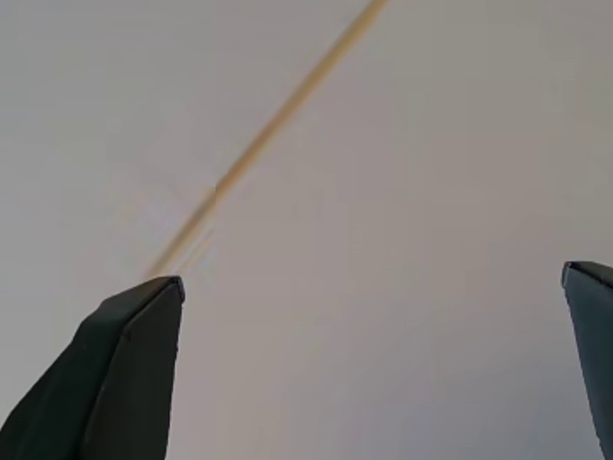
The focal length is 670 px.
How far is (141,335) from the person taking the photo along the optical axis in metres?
0.101

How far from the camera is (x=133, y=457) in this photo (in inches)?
3.67

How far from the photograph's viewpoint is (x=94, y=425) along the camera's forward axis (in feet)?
0.265

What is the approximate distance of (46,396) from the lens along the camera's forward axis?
84 mm
